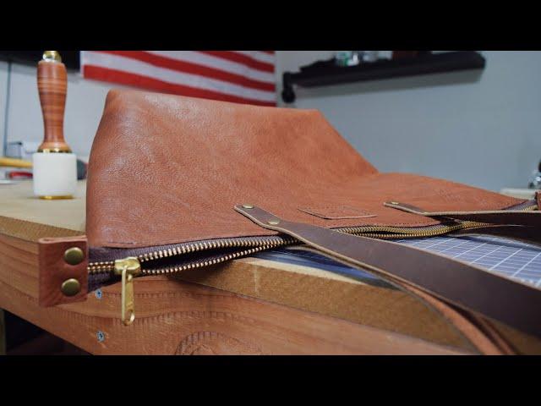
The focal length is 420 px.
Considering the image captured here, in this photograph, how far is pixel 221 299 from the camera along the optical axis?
360mm

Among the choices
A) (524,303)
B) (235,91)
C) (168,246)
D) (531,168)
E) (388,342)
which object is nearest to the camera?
(524,303)

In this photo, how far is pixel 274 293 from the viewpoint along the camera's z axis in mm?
328

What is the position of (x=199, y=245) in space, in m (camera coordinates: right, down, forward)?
(-0.06, 0.03, 0.34)

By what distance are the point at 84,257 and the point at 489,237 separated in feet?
1.37

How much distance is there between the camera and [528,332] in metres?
0.23

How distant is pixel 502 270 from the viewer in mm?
321

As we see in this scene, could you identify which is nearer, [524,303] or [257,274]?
[524,303]

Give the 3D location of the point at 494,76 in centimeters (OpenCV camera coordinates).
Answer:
(106, -60, 200)

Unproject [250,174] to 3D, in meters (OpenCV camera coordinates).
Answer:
(-0.03, -0.04, 0.54)

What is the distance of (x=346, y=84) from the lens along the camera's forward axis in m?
2.48

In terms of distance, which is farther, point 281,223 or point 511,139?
point 511,139

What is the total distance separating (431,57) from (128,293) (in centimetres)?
201

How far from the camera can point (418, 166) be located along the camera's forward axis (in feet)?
7.38

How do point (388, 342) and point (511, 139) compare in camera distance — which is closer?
point (388, 342)

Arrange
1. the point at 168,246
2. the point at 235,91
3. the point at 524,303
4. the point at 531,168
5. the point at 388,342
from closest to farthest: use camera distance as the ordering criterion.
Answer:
the point at 524,303 → the point at 388,342 → the point at 168,246 → the point at 531,168 → the point at 235,91

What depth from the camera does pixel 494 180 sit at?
80.0 inches

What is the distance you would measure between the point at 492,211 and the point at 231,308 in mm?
274

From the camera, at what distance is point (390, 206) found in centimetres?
52

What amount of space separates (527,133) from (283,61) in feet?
5.06

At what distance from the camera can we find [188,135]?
0.52 m

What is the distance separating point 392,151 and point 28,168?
1767mm

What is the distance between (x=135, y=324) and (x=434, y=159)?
2065mm
